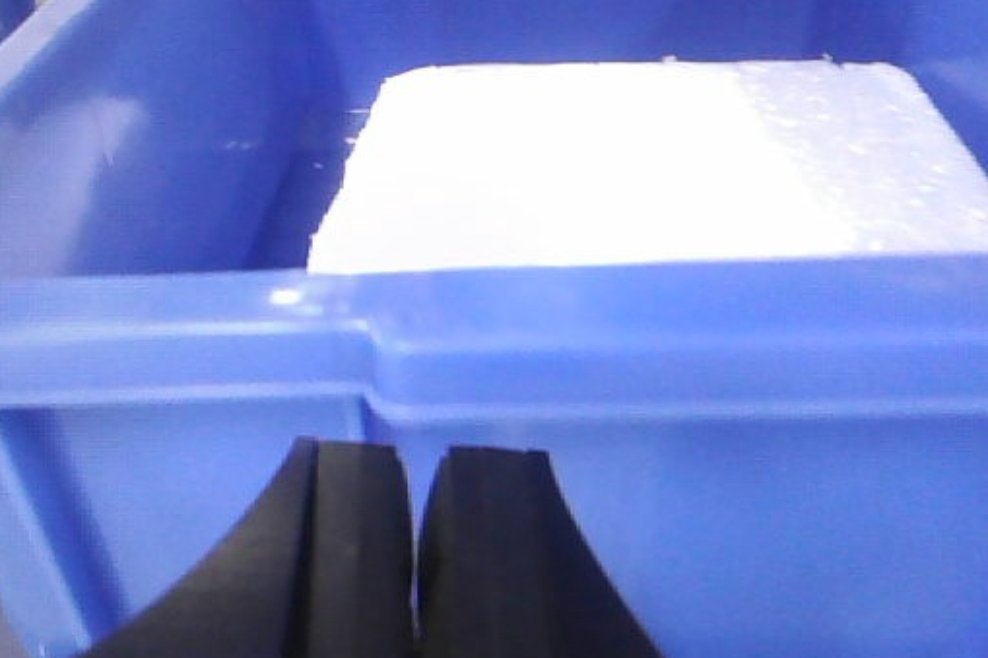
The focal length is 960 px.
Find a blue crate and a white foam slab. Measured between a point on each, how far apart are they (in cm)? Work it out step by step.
Blue crate: at (569, 365), depth ≈ 15.1 cm
White foam slab: at (647, 169), depth ≈ 38.6 cm
Offset in the image plane ≈ 9.8 cm
Depth offset = 38.6 - 15.1 = 23.5 cm
Total distance = sqrt(offset in the image plane^2 + depth offset^2) = sqrt(9.8^2 + 23.5^2) = 25.5 cm
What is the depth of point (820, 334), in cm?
14.7
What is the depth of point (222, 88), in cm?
44.1
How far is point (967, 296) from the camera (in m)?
0.152
